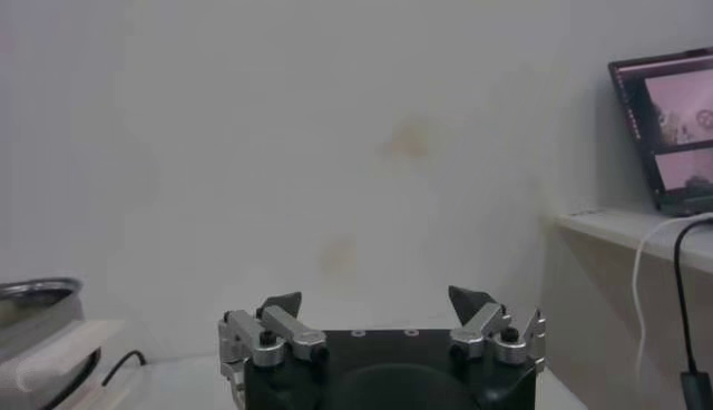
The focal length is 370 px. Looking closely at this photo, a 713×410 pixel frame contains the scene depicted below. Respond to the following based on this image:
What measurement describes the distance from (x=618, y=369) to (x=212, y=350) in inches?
30.20

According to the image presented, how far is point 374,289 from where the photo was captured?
2.138ft

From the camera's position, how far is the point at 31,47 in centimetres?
55.5

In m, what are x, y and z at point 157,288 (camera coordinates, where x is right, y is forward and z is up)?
(-0.343, 0.619, -0.129)

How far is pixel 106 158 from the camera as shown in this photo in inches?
23.03

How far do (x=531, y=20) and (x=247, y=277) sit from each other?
649mm

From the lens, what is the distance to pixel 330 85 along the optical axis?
59.8cm

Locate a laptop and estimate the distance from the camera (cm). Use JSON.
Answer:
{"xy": [668, 128], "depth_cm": 58.4}

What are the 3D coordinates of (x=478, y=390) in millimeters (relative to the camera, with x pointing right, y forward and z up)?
(42, 129, -63)

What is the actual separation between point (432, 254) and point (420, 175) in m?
0.142

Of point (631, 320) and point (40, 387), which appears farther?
point (631, 320)

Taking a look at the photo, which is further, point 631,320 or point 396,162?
point 631,320

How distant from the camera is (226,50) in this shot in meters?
0.577

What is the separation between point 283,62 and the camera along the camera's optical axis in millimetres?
587

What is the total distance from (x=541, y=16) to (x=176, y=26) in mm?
595

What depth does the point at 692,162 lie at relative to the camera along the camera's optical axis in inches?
22.45

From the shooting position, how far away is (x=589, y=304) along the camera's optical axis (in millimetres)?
689

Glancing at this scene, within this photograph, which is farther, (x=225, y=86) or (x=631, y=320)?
(x=631, y=320)
